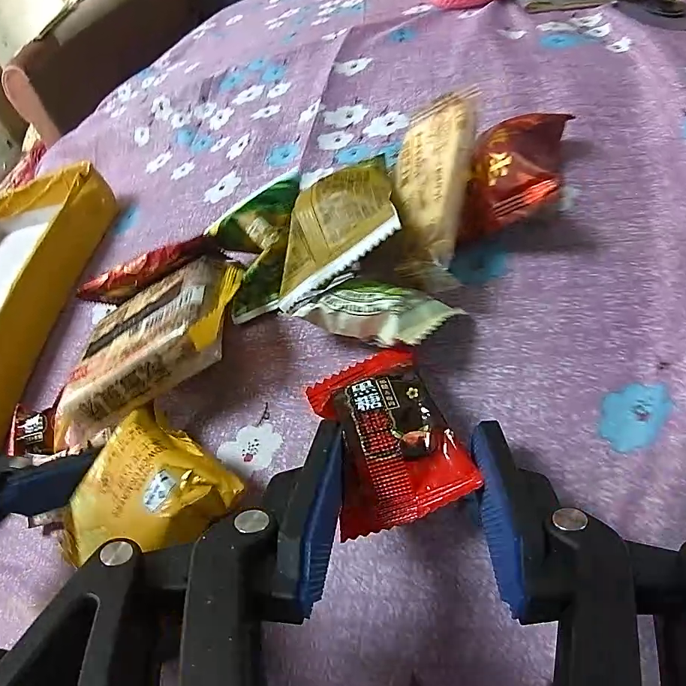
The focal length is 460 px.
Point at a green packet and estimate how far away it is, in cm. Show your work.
Location: (383, 314)
Opposite edges: (371, 341), (384, 284)
Size in the image = sqrt((384 - 371)^2 + (341 - 284)^2) = 58 px
Actual size: about 1.9 cm
Distance from the camera = focal length * actual size / size in the image = 460 * 1.9 / 58 = 15.1 cm
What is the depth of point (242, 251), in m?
0.187
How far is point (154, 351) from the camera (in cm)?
14.4
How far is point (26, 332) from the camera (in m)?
0.206
